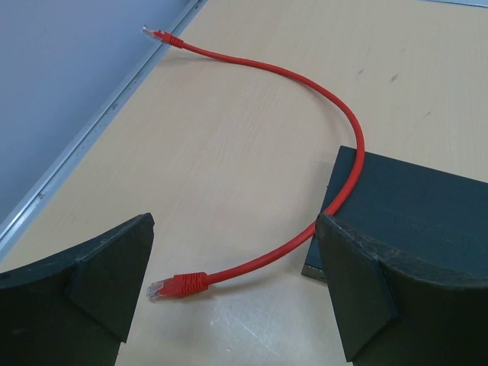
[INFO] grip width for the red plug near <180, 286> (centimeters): 1.4
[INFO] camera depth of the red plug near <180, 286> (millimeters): 194
